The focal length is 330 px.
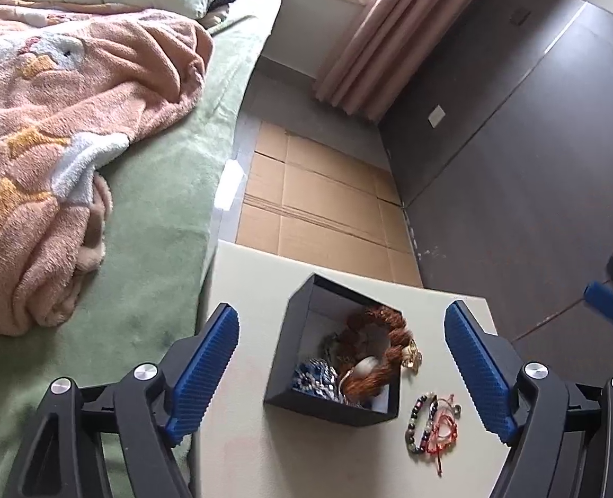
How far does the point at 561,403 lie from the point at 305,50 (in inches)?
71.12

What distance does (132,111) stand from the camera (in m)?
0.344

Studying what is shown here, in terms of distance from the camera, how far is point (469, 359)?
9.1 cm

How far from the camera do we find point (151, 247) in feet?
1.012

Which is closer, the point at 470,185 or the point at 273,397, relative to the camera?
the point at 273,397

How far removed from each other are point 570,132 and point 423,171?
70.5 centimetres

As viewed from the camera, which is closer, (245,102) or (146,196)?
(146,196)

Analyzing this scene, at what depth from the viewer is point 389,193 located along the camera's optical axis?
1452mm

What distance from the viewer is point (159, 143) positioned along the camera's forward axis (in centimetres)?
39.2

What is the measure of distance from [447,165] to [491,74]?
17.20 inches

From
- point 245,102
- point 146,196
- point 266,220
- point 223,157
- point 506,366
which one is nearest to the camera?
point 506,366

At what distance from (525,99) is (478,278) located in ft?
2.149

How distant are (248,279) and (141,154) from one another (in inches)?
8.48

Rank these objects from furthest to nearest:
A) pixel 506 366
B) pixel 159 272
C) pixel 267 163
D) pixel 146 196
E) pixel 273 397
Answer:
pixel 267 163
pixel 146 196
pixel 159 272
pixel 273 397
pixel 506 366

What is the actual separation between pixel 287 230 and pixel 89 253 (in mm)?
808

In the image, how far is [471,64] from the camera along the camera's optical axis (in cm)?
114.3

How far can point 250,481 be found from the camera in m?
0.219

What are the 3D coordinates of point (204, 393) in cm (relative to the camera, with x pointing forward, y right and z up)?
(8.8, -3.1, -4.4)

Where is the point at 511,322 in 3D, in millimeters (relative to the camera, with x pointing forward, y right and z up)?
(777, 574, -225)

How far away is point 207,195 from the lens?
392mm

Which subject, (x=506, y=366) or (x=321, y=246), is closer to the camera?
(x=506, y=366)

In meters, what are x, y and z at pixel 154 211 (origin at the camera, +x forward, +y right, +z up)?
(0.332, -0.170, 0.039)

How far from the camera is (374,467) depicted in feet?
0.880
